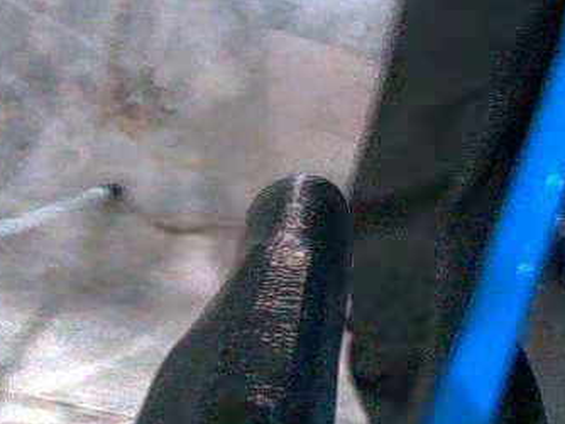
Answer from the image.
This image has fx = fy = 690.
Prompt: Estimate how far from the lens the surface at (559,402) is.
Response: Roughly 7.4 cm

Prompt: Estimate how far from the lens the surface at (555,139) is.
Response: Roughly 7.5 cm

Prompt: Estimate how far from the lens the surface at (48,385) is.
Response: Roughly 92.5 cm

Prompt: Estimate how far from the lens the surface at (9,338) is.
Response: Roughly 97.2 cm

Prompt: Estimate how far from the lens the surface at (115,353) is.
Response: Roughly 93.5 cm

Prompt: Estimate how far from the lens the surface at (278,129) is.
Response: Roughly 115.0 cm

